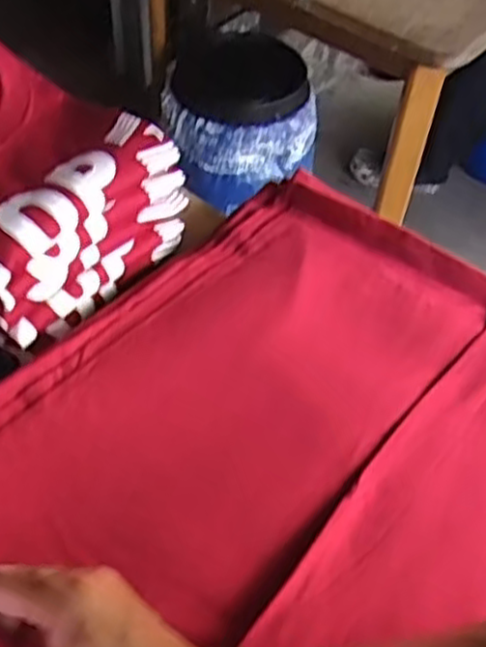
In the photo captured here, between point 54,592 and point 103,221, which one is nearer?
point 54,592

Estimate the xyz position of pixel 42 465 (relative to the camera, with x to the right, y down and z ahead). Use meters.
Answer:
(-0.127, 0.091, 0.452)

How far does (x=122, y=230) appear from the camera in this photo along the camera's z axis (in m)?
0.570

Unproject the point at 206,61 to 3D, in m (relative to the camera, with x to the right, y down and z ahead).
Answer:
(-0.081, -0.561, 1.669)

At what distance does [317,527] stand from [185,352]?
0.518ft

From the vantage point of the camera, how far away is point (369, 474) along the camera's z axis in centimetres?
47.8

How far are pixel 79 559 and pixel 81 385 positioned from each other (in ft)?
0.395

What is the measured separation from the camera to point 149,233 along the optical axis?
1.977ft

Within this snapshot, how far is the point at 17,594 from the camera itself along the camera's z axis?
0.300m

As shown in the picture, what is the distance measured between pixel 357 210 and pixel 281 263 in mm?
80

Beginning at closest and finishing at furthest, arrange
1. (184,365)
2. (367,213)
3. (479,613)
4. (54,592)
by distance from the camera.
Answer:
(54,592) < (479,613) < (184,365) < (367,213)

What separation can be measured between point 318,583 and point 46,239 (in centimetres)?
28.4

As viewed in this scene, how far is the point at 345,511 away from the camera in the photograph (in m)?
0.454

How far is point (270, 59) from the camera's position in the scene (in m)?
1.560

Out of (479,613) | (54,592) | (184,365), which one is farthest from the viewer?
(184,365)

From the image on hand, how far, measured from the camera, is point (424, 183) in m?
1.928

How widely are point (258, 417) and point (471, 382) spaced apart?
0.158 m

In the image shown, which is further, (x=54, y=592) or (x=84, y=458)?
(x=84, y=458)

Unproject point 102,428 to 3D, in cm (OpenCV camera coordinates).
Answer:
(-9.2, 7.0, 47.5)

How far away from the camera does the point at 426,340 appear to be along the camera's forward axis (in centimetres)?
55.4

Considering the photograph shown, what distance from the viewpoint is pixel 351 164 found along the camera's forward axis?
6.437 feet

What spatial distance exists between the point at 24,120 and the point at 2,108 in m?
0.021

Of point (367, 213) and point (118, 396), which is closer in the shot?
point (118, 396)
